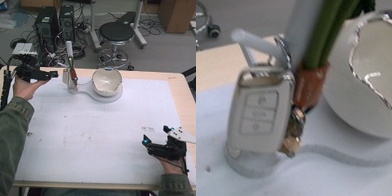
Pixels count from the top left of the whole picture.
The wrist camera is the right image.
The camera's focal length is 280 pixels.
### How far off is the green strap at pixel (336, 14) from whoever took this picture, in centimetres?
15.8 cm

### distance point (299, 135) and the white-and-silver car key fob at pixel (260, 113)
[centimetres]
6.1 cm

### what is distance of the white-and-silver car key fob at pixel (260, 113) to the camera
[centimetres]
18.9 cm

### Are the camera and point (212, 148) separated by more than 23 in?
nope

